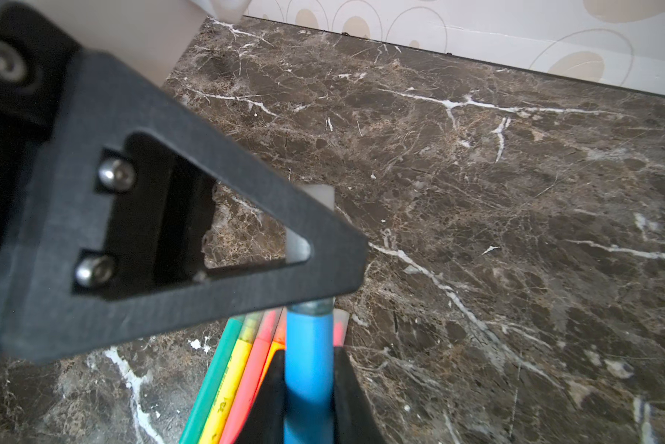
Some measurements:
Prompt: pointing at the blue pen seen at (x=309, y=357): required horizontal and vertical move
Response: left: 0.1 centimeters and up: 2.0 centimeters

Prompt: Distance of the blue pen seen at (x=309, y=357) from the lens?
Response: approximately 7.5 centimeters

